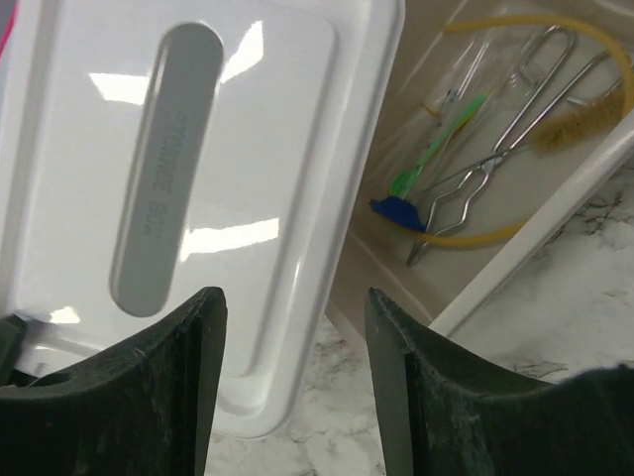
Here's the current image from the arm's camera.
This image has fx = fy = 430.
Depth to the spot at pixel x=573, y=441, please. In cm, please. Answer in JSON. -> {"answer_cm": 3.6}
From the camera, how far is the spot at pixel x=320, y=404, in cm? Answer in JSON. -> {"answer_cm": 47.5}
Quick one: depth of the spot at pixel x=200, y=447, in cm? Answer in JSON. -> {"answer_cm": 11.3}
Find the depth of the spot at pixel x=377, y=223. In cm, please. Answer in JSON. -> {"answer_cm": 42.1}
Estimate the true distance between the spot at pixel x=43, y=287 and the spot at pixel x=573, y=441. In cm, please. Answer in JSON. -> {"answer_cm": 28.8}
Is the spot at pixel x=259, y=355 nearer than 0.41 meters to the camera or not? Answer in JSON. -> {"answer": true}
